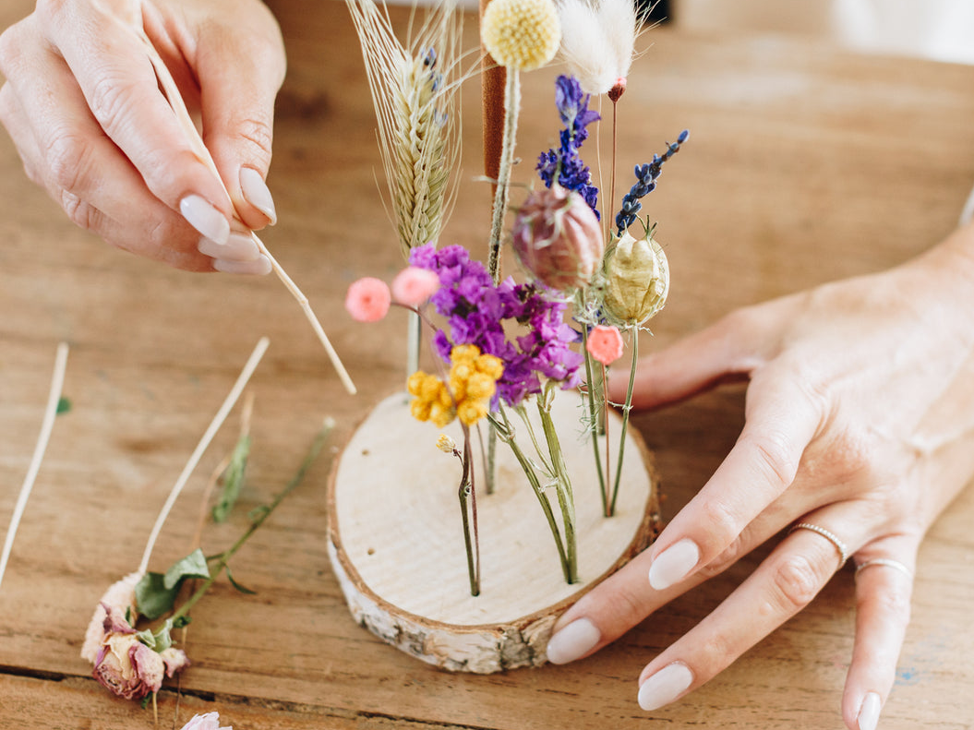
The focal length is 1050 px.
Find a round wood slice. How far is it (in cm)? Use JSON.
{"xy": [512, 523], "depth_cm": 35.1}
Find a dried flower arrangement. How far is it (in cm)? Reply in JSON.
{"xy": [554, 254], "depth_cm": 24.8}
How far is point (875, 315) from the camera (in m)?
0.403
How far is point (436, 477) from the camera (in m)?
0.367
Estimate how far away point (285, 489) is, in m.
0.392
